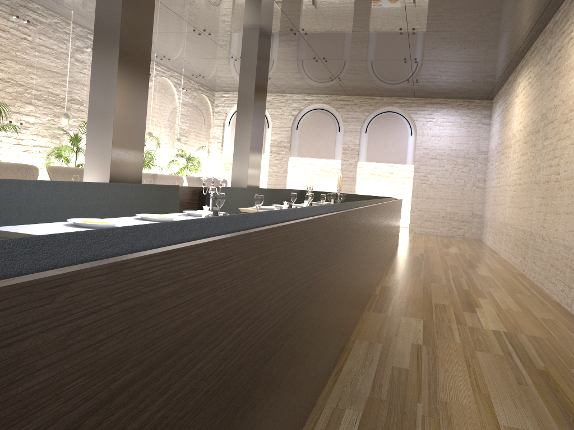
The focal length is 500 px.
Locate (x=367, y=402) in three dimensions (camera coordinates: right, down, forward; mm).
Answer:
(428, 1103, 2623)

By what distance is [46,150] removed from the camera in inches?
354

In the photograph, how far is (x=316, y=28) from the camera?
869 cm

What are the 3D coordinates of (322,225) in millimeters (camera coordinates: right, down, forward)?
(167, 149, 2331)

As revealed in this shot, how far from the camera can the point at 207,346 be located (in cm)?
114

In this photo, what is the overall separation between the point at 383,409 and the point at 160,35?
9.04 metres

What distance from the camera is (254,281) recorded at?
143cm

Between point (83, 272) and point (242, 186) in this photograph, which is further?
point (242, 186)

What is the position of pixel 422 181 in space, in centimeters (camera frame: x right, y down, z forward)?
(389, -36, 1421)

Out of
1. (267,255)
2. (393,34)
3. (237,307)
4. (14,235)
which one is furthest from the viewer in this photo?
(393,34)

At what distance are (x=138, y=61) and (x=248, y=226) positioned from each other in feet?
13.9

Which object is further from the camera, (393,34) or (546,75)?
(393,34)

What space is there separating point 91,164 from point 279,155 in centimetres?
1044

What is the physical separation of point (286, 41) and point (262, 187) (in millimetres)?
8011

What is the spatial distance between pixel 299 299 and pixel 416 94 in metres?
12.8

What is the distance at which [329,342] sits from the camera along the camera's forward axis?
2.81 m

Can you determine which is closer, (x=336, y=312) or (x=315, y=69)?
(x=336, y=312)

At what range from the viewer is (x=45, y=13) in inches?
342

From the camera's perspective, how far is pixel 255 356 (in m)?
1.50

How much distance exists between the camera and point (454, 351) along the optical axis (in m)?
3.60

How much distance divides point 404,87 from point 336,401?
11.4 m

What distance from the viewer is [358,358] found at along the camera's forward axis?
130 inches

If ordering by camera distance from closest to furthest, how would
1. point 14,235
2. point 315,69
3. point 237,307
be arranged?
point 237,307 < point 14,235 < point 315,69
